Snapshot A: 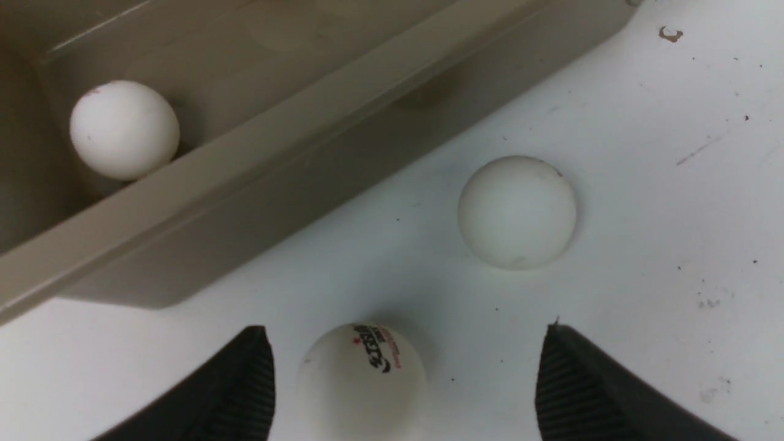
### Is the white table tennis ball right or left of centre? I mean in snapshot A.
Right

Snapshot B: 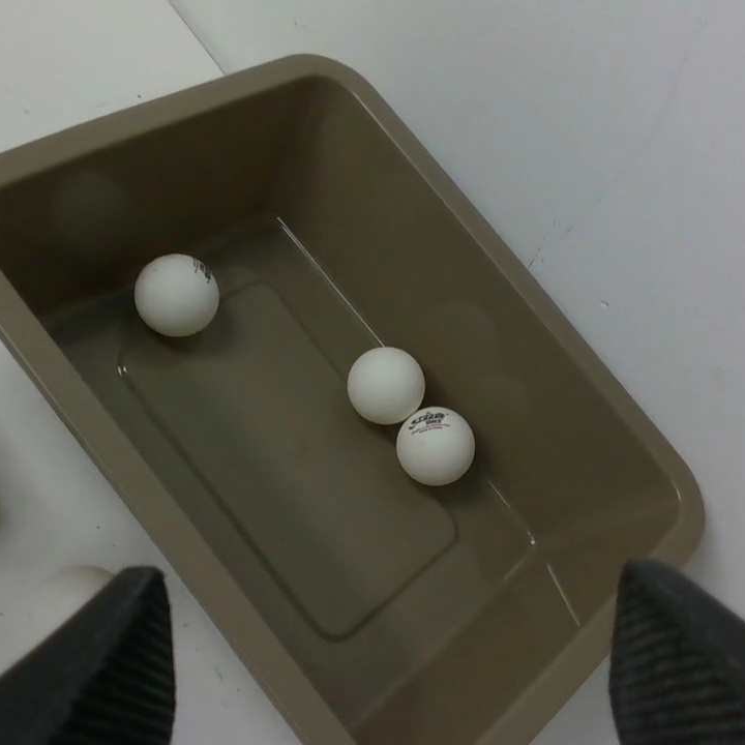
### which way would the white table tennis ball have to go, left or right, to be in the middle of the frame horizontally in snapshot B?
Right

